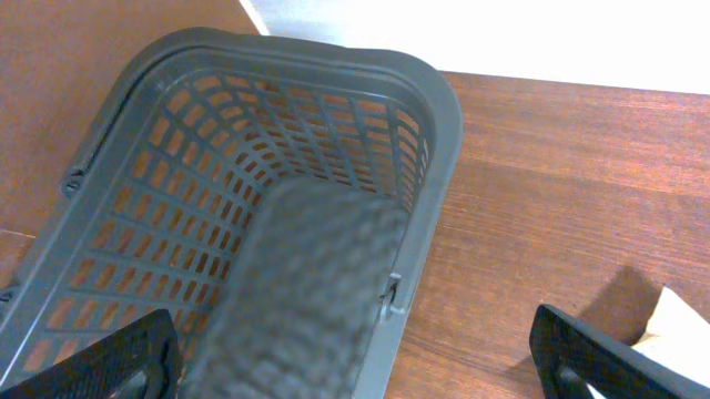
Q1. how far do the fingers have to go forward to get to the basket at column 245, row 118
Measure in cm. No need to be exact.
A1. 34 centimetres.

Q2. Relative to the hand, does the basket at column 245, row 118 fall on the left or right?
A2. Left.

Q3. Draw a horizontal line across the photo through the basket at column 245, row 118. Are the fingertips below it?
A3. Yes.

